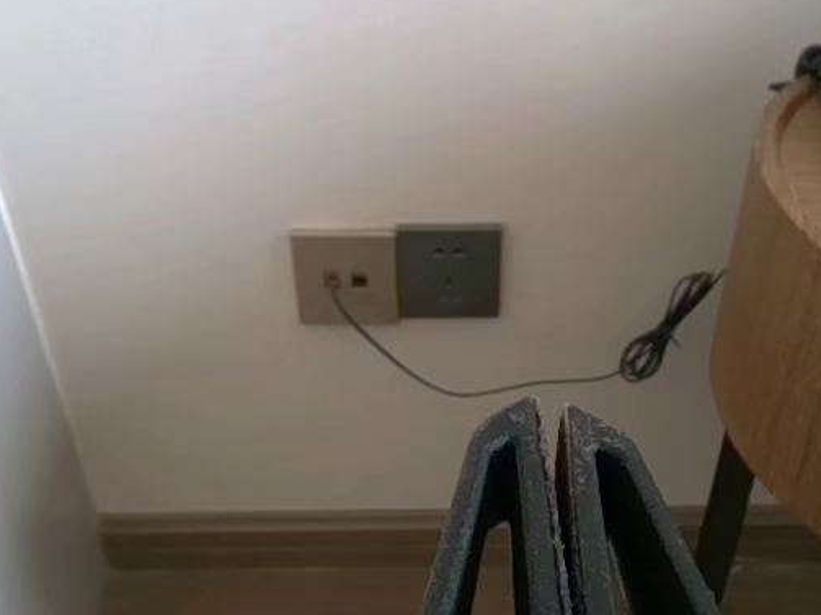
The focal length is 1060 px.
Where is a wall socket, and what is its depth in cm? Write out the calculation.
Location: (350, 256)
Edges: (294, 277), (397, 277)
Span in pixels = 397 - 294 = 103 px
Actual span ~ 8.4 cm
Distance from the camera = focal length * actual span / span in pixels = 1060 * 8.4 / 103 = 86.4 cm
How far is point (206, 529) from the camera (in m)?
1.05
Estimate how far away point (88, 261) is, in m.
0.82
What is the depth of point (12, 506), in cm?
81.3
